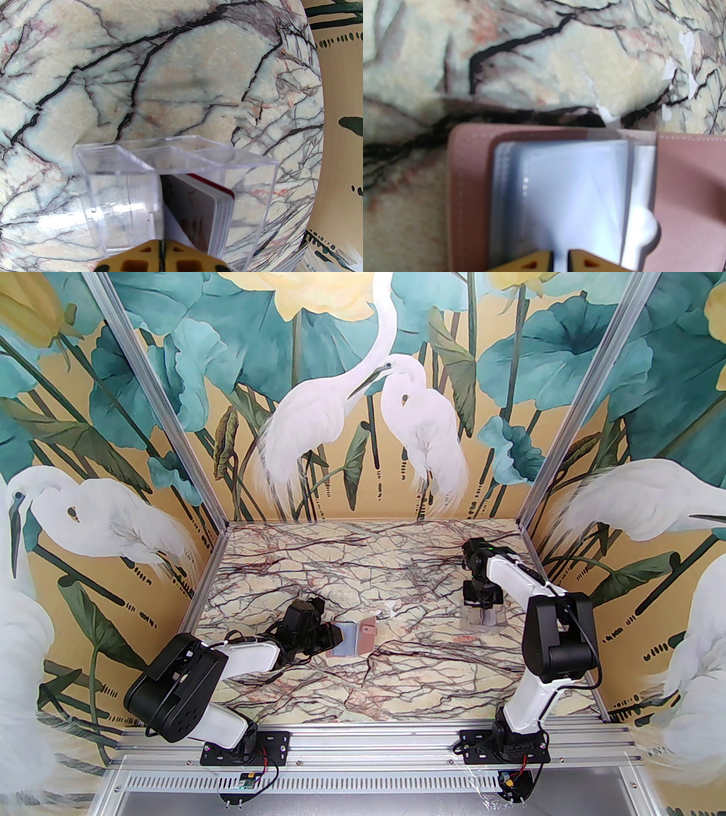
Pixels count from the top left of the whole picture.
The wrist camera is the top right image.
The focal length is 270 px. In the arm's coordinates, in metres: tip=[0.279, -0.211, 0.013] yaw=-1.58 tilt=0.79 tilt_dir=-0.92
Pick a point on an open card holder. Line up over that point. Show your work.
Open card holder: at (687, 190)
Spot straight below the gripper: (533, 242)
Error right in the picture ≈ 0.070 m
Error up in the picture ≈ 0.015 m
Picture right, in the arm's axes = (cos(yaw), sin(yaw)) = (cos(-1.58), sin(-1.58)) = (-0.009, -1.000)
Picture up, in the arm's axes = (-sin(yaw), cos(yaw)) = (1.000, -0.009)
Move = error right * picture right + error up * picture up = 0.070 * (-0.009, -1.000) + 0.015 * (1.000, -0.009) = (0.014, -0.070) m
Goal = tip + move = (0.279, -0.211) + (0.014, -0.070) = (0.293, -0.281) m
Distance to move = sqrt(0.014^2 + (-0.070)^2) = 0.071 m
Lined up already (within 0.02 m)? 0.071 >= 0.02, so no
